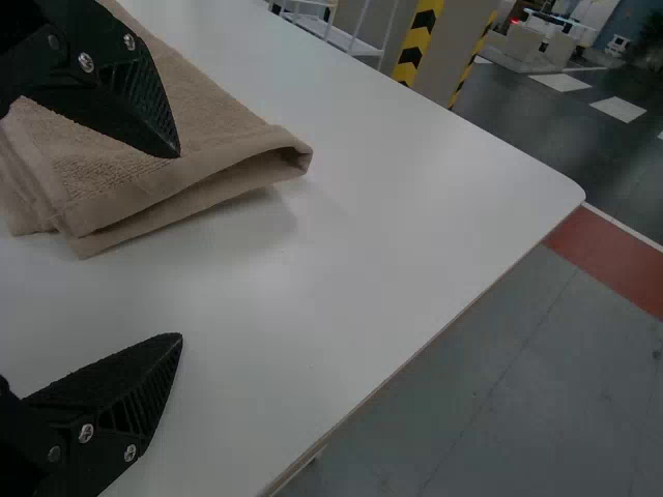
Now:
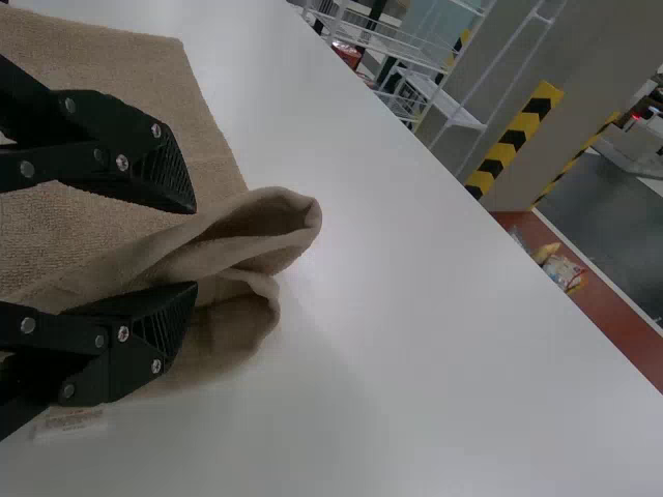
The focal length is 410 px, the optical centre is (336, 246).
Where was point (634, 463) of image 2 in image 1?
[539, 199]
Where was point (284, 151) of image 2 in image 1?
[212, 57]
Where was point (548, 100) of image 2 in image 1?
[431, 12]
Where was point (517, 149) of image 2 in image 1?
[416, 66]
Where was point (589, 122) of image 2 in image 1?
[473, 26]
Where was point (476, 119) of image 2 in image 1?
[371, 46]
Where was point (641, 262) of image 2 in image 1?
[548, 147]
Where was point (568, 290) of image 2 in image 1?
hidden
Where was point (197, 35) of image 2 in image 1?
out of view
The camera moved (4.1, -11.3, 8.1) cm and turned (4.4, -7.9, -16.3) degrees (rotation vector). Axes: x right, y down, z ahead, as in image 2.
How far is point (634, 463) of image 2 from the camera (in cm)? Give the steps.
In image 1: (539, 199)
Lens distortion: small
Without the rotation = (539, 199) rotated by (-4.4, 7.9, 16.3) degrees = (615, 300)
Shift in y = 300 - 463 = -163 px
Pixels from centre = 300 - 246 = 54 px
Depth = (focal length * move down - pixels from centre * move ahead) / shift = (410 * (-11.3) - 54 * 8.1) / (-163) = (-4633 - 437.4) / (-163) = -5070.4 / (-163) = 31.1 cm
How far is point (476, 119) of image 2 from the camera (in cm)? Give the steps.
In image 1: (371, 46)
Lens distortion: small
Without the rotation = (371, 46) rotated by (-4.4, 7.9, 16.3) degrees = (477, 103)
Shift in y = 103 - 119 = -16 px
Pixels from centre = 103 - 246 = -143 px
Depth = (focal length * move down - pixels from centre * move ahead) / shift = (410 * (-11.3) - (-143) * 8.1) / (-16) = (-4633 - (-1158.3)) / (-16) = -3474.7 / (-16) = 217.2 cm
